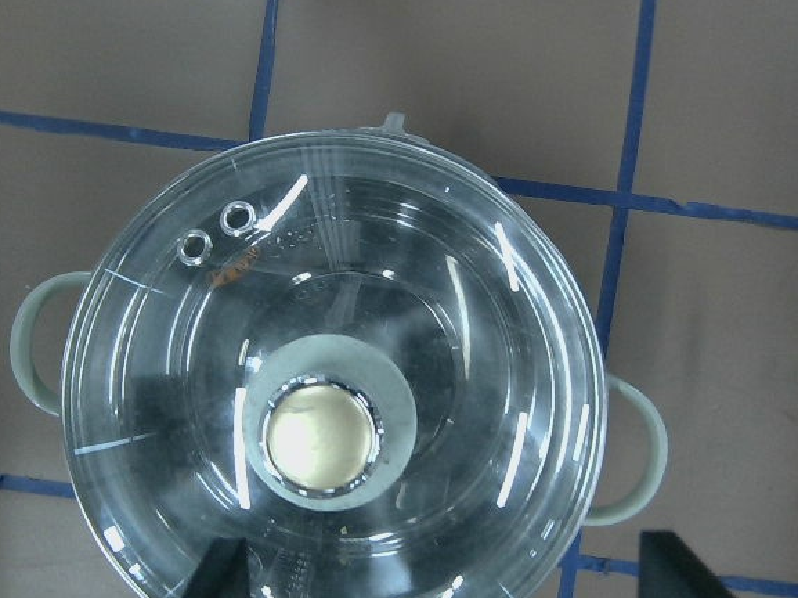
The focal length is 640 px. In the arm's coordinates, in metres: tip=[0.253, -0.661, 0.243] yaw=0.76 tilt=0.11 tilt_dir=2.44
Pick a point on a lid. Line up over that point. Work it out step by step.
Lid: pixel (331, 364)
Where the gripper would land: (417, 406)
Gap right in the picture ≈ -0.033 m
Gap up in the picture ≈ 0.041 m
Picture right, in the arm's axes = (cos(yaw), sin(yaw)) = (cos(0.76), sin(0.76)) = (0.725, 0.689)
Picture up, in the arm's axes = (-sin(yaw), cos(yaw)) = (-0.689, 0.725)
Move = gap right × picture right + gap up × picture up = -0.033 × (0.725, 0.689) + 0.041 × (-0.689, 0.725) = (-0.052, 0.007) m
Target = tip + move = (0.253, -0.661) + (-0.052, 0.007) = (0.201, -0.654) m
Length of the move = √((-0.052)² + 0.007²) = 0.052 m
Lined up before the move (within 0.02 m)? 0.052 ≥ 0.02, so no
